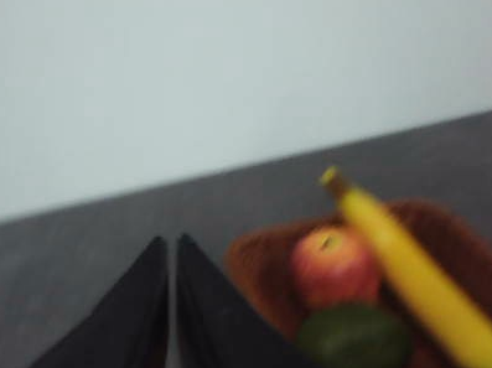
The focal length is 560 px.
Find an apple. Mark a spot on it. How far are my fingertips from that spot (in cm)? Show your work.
Where the fingertips would meet: at (177, 252), depth ≈ 12.3 cm
Apple: at (333, 269), depth ≈ 42.2 cm
Ahead = object depth - fingertip depth = 42.2 - 12.3 = 29.9 cm
Right of the fingertips ≈ 11.9 cm
Down from the fingertips ≈ 8.4 cm
Total distance = sqrt(ahead^2 + right^2 + down^2) = sqrt(29.9^2 + 11.9^2 + 8.4^2) = 33.3 cm
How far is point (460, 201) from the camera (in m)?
0.603
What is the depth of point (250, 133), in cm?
78.3
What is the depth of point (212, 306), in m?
0.090
